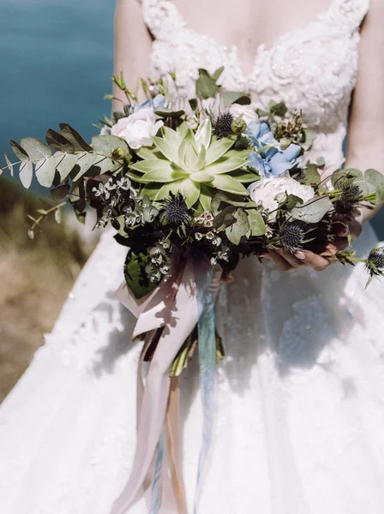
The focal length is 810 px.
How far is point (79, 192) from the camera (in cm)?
107.9
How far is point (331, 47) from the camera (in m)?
1.25
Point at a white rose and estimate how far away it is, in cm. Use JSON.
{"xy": [277, 192], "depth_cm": 99.9}
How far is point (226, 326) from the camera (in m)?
1.29
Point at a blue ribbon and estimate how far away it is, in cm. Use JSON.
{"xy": [204, 359], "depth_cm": 115.5}
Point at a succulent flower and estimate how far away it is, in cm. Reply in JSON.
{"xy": [190, 165], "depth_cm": 98.6}
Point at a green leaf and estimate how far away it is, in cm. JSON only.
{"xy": [137, 274], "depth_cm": 111.0}
